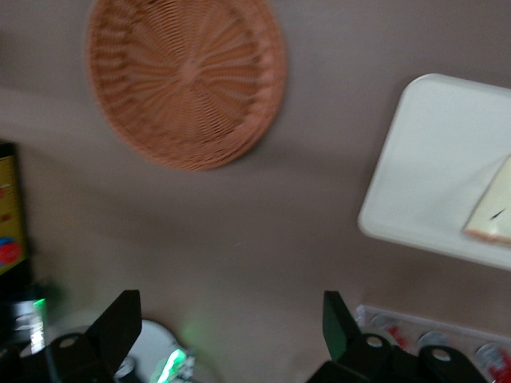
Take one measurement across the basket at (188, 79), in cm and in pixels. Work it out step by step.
True span: about 29.1 cm
Opposite edges: (92, 85), (285, 85)
Span in the image = 285 - 92 = 193 px
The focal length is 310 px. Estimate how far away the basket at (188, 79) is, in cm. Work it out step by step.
Depth = focal length * true span / span in the image = 310 * 29.1 / 193 = 46.7 cm
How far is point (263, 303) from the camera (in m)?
0.631
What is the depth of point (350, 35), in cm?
44.0
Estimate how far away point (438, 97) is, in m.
0.448
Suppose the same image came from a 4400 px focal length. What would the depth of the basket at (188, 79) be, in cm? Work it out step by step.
Depth = focal length * true span / span in the image = 4400 * 29.1 / 193 = 663.4 cm
